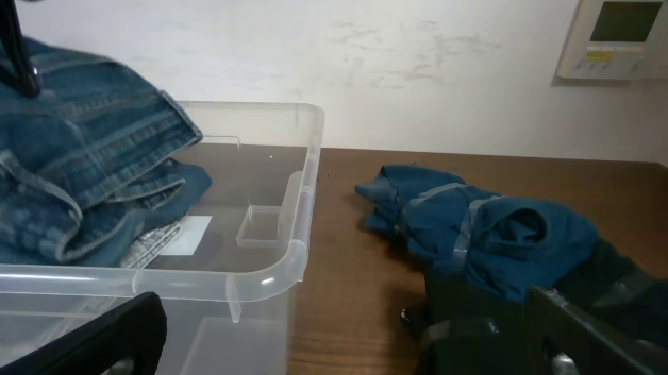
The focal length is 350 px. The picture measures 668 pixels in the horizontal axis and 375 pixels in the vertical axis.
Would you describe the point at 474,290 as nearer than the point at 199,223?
Yes

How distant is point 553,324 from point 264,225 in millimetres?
361

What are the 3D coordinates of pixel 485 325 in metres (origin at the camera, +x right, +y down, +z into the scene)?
(0.098, 0.089, 0.224)

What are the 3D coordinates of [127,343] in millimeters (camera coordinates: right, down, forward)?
(-46, 35, 76)

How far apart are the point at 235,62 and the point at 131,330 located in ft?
1.82

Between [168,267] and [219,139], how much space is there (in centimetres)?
14.8

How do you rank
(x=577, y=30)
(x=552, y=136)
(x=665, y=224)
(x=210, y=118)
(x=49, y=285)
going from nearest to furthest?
1. (x=49, y=285)
2. (x=210, y=118)
3. (x=665, y=224)
4. (x=577, y=30)
5. (x=552, y=136)

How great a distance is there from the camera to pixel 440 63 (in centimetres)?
55.6

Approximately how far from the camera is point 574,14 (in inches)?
20.18

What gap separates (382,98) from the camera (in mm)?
587

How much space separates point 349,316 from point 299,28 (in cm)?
43.5

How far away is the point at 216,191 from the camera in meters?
0.43

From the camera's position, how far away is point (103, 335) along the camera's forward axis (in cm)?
7.0

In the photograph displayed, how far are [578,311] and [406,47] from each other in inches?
21.21

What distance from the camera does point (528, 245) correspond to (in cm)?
28.9

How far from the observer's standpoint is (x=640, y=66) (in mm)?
541

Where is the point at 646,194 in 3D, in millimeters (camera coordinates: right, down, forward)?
(468, 11, 519)

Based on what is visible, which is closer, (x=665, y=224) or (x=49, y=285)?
(x=49, y=285)

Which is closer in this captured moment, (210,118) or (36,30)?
(210,118)

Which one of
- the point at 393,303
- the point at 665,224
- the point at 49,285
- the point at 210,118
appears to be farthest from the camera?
the point at 665,224

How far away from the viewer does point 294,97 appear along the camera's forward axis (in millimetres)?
591

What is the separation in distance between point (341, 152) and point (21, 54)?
1.444 feet

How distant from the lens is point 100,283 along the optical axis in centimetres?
15.2
